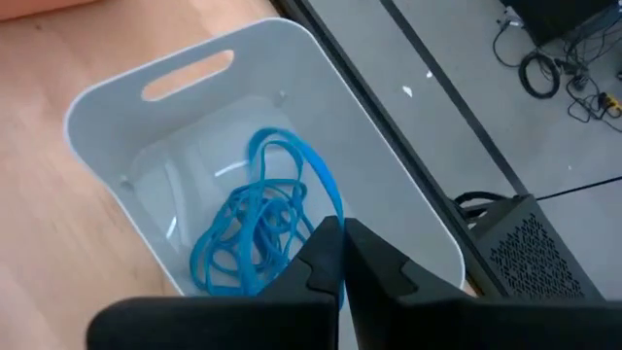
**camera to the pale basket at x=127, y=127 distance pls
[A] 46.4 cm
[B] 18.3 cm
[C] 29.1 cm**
[B]

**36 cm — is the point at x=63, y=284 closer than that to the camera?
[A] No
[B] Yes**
[B]

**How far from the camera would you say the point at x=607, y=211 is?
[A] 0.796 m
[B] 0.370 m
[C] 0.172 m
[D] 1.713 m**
[D]

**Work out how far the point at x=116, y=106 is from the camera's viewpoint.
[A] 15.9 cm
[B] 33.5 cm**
[A]

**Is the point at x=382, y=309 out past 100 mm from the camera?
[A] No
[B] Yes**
[A]

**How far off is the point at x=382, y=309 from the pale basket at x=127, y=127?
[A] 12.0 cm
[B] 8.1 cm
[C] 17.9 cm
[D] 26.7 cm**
[C]

